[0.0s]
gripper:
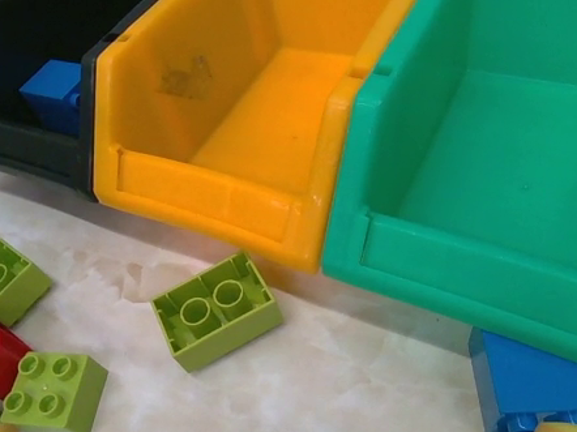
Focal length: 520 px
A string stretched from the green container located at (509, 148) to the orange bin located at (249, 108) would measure 5.8 in.
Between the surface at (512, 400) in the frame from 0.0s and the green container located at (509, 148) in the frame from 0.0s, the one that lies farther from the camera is the green container located at (509, 148) in the frame from 0.0s.
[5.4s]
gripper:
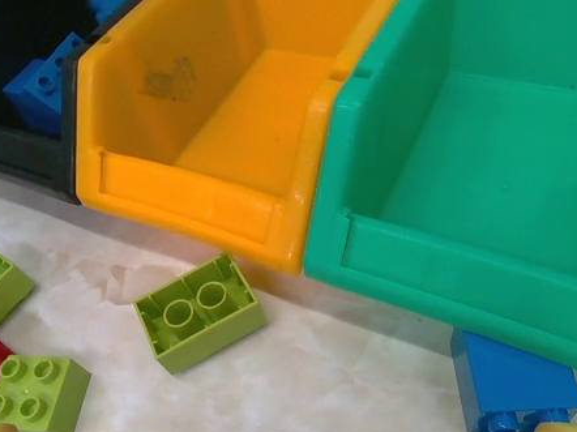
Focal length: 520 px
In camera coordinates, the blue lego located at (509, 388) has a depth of 6.5 in.
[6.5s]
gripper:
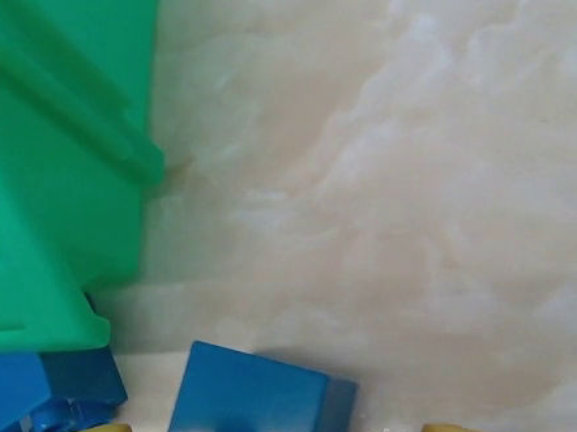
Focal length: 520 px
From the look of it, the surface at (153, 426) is 5.5 in from the camera.
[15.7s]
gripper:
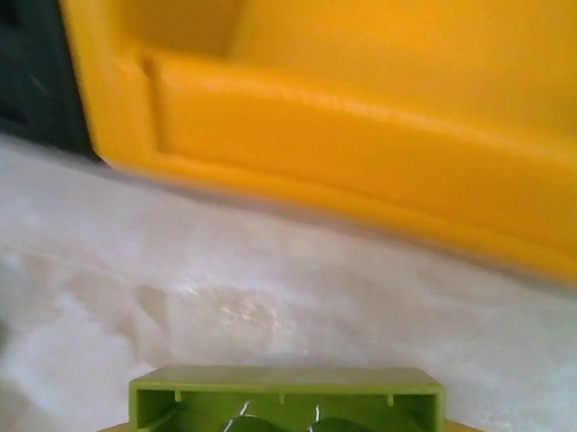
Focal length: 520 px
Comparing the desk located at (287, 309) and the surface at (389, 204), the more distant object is the desk located at (287, 309).
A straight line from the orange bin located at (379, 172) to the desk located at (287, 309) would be 2.0 in long.
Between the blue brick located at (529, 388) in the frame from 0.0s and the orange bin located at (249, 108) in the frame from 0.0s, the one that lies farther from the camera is the orange bin.
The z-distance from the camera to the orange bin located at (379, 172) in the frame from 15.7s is 3.8 in.
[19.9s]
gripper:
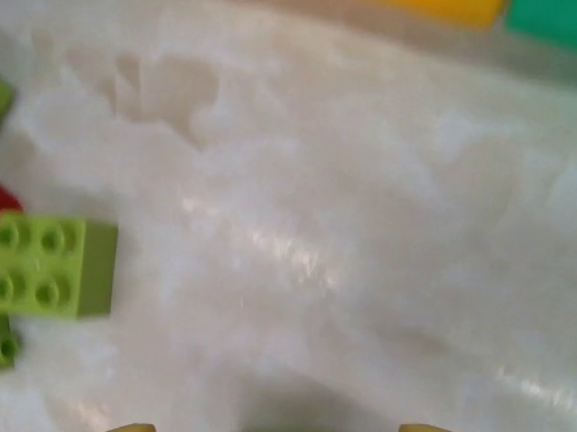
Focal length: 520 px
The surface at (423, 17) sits 6.4 in from the camera.
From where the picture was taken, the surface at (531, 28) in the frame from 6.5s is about 5.8 in away.
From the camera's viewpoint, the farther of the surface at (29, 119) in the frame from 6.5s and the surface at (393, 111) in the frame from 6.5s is the surface at (393, 111) in the frame from 6.5s.
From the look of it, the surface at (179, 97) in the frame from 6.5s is 7.1 in from the camera.
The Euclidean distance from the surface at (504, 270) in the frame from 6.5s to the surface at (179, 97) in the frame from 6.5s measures 4.7 in.
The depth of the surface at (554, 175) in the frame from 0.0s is 9.7 in.
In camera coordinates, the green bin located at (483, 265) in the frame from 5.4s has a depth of 6.8 in.
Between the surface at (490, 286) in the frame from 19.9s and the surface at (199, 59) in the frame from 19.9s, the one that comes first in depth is the surface at (490, 286) in the frame from 19.9s.
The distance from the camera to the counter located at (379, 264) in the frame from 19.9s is 6.1 in.
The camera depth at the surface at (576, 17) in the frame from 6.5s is 5.7 in.
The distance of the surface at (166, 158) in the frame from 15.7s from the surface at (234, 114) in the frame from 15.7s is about 0.7 in.
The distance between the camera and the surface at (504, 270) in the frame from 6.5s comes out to 5.0 in.
